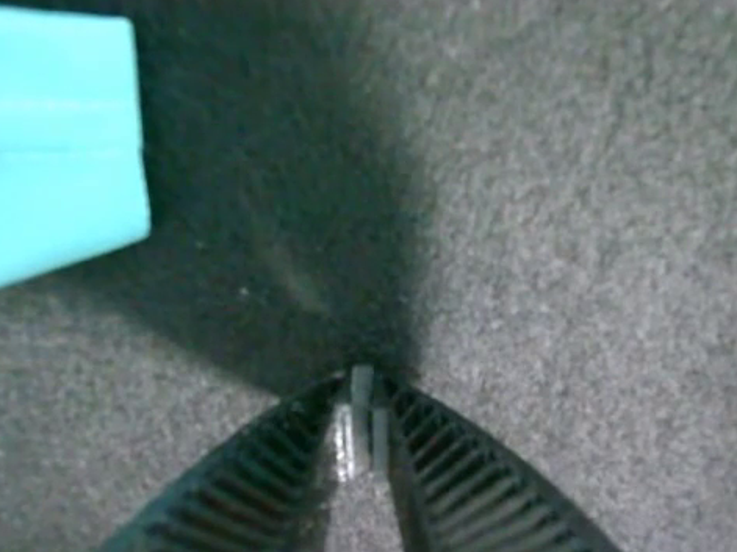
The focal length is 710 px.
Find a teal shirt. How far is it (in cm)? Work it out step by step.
Location: (35, 146)
Edges: (49, 11), (49, 269)
Size in the image = 269 − 11 = 258 px
True size ≈ 4.2 cm
Depth = focal length × true size / size in the image = 710 × 4.2 / 258 = 11.6 cm
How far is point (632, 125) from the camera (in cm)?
12.6
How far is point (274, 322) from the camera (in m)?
0.140
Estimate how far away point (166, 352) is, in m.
0.143
